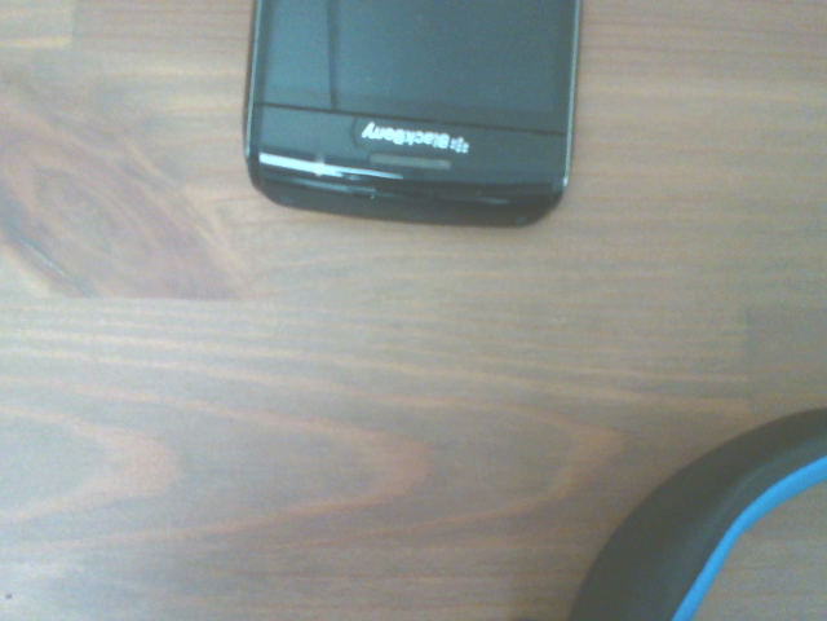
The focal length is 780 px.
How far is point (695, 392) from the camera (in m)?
0.15
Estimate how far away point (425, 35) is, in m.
0.14
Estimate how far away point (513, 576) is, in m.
0.15
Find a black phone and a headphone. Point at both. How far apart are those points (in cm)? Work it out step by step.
Black phone: at (414, 105), depth ≈ 14.0 cm
Headphone: at (724, 531), depth ≈ 13.2 cm
Difference across the image ≈ 9.0 cm
Depth difference = 14.0 - 13.2 = 0.8 cm
Straight-line distance = sqrt(difference across the image^2 + depth difference^2) = sqrt(9.0^2 + 0.8^2) = 9.0 cm
